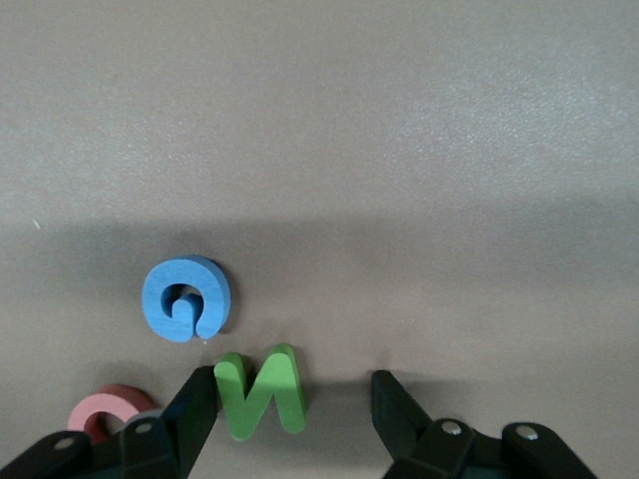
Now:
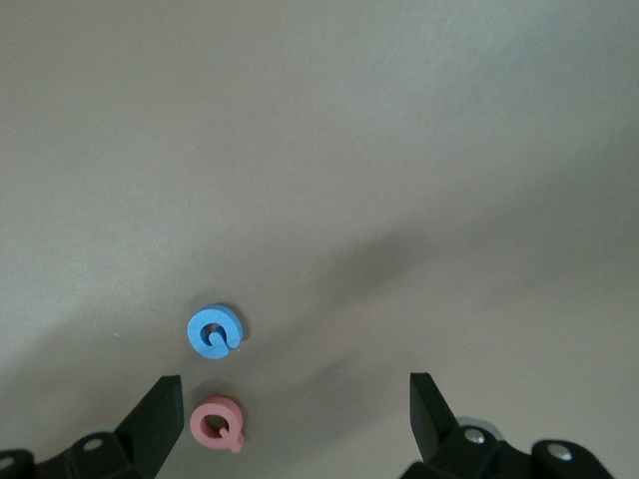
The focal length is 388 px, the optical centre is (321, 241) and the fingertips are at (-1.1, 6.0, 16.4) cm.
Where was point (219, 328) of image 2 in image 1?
[195, 297]
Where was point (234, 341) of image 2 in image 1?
[207, 330]
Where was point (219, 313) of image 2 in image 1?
[206, 274]
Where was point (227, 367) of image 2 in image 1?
[173, 357]
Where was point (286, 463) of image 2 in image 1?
out of view
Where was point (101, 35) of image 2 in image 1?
out of view
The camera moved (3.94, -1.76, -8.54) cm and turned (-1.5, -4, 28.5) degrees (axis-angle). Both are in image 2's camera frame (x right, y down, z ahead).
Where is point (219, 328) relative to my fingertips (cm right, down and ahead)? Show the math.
In image 1: (195, 297)
Lens distortion: small
Corrected for the turn = (195, 297) rotated by (1.5, 4, -28.5) degrees = (262, 332)
Parallax in x = 262 - 219 = 43 px
Pixels from centre = 262 - 321 = -59 px
Depth = (focal length * move right - pixels from centre * move ahead) / parallax = (388 * 3.94 - (-59) * (-8.54)) / 43 = (1528.72 - 503.86) / 43 = 1024.86 / 43 = 23.8 cm
Right of the camera = (x - centre x) * depth / focal length = (219 - 321) * 23.8 / 388 = -6.3 cm
Down from the camera = (y - centre y) * depth / focal length = (328 - 241) * 23.8 / 388 = 5.3 cm
From the fingertips = (right, down, depth) - fingertips = (-6.3, 5.3, 23.8) - (-1.1, 6.0, 16.4) = (-5.2, -0.7, 7.4) cm
Would the fingertips close on that exact spot? no
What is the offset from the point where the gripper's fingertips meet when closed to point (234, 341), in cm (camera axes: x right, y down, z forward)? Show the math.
In image 1: (207, 330)
Lens distortion: small
Corrected for the turn = (207, 330) rotated by (1.5, 4, -28.5) degrees = (288, 355)
Parallax in x = 288 - 234 = 54 px
Pixels from centre = 288 - 321 = -33 px
Depth = (focal length * move right - pixels from centre * move ahead) / parallax = (388 * 3.94 - (-33) * (-8.54)) / 54 = (1528.72 - 281.82) / 54 = 1246.9 / 54 = 23.1 cm
Right of the camera = (x - centre x) * depth / focal length = (234 - 321) * 23.1 / 388 = -5.2 cm
Down from the camera = (y - centre y) * depth / focal length = (341 - 241) * 23.1 / 388 = 6.0 cm
From the fingertips = (right, down, depth) - fingertips = (-5.2, 6.0, 23.1) - (-1.1, 6.0, 16.4) = (-4.1, 0.0, 6.7) cm
Would the fingertips close on that exact spot? no
